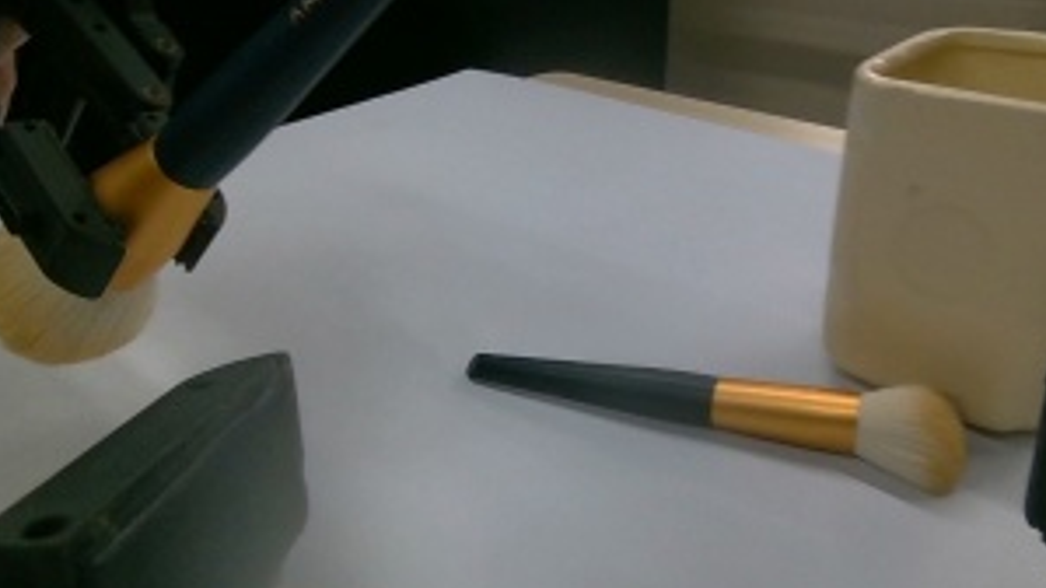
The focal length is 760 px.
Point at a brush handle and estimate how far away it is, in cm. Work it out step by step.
Position in the image: (246, 99)
Opposite edges: (279, 7), (334, 61)
Size in pixels = √((334 − 279)² + (61 − 7)²) = 77 px
True size ≈ 1.5 cm
Distance = focal length × true size ÷ size in pixels = 760 × 1.5 ÷ 77 = 14.8 cm
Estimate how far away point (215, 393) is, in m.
0.077
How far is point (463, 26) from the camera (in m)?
1.145
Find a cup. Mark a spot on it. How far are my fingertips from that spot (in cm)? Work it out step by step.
Where the fingertips would meet: pixel (656, 372), depth ≈ 11.2 cm
Cup: pixel (1012, 127), depth ≈ 19.7 cm
Ahead = object depth − fingertip depth = 19.7 − 11.2 = 8.5 cm
Right of the fingertips ≈ 10.0 cm
Down from the fingertips ≈ -5.9 cm
Total distance = √(ahead² + right² + down²) = √(8.5² + 10.0² + (-5.9)²) = 14.4 cm
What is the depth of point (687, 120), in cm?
52.8
